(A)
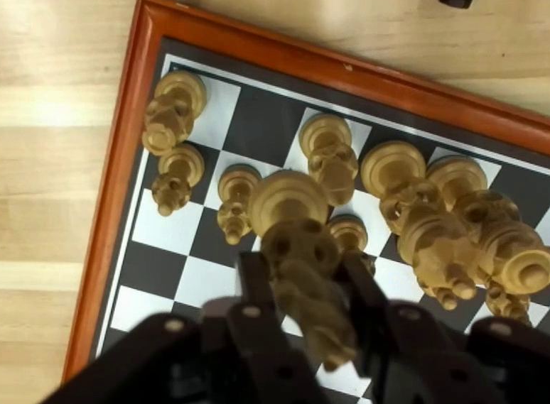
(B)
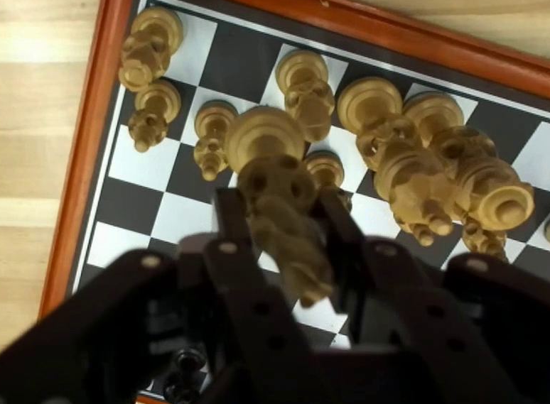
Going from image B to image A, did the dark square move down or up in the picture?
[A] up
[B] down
B
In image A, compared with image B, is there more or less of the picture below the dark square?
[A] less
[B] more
A
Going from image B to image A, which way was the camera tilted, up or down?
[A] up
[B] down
A
